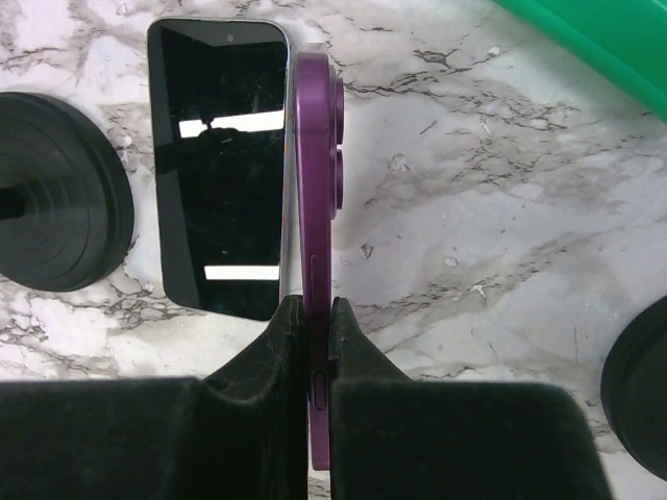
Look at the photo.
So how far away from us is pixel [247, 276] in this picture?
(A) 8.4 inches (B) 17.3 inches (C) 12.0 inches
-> A
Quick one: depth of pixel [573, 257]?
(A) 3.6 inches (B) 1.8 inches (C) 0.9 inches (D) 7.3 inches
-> D
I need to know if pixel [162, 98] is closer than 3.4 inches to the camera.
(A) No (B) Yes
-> A
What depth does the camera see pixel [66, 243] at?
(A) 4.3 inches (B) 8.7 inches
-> B
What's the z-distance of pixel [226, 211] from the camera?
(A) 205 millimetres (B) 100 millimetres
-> A
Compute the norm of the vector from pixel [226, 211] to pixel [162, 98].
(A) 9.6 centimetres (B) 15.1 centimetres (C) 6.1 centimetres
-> C
